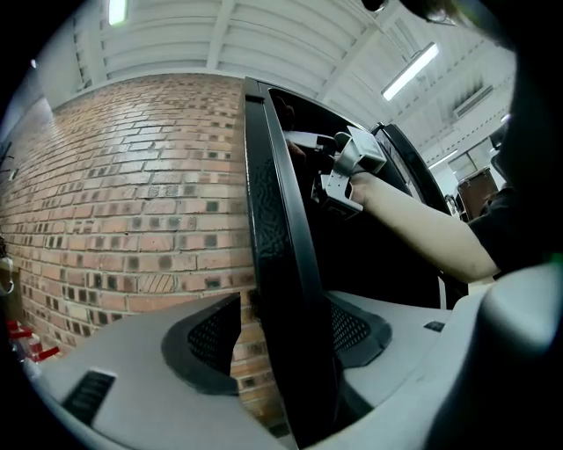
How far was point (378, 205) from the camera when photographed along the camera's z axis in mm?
189

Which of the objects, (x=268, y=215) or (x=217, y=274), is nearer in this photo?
(x=268, y=215)

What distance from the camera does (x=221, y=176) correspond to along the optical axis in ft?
1.489

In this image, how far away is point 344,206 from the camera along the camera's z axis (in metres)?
0.181

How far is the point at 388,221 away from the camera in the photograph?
0.620 feet

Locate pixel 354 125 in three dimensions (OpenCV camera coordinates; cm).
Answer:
(16.1, -21.6, 23.2)

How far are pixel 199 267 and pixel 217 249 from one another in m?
0.076

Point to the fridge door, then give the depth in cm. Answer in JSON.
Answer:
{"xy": [281, 264], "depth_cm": 7.3}

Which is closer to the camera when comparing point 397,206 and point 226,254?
point 397,206

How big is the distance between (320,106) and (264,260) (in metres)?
0.275

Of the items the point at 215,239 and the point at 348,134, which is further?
the point at 215,239

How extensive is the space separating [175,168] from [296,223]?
1.787 ft

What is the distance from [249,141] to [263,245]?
8.6 cm

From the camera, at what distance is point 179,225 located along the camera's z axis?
34.5 cm

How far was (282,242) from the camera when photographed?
0.252 ft

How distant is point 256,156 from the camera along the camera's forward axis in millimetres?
94

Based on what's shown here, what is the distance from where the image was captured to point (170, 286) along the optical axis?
0.927ft

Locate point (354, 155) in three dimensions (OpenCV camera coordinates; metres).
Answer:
(0.107, -0.099, 0.168)
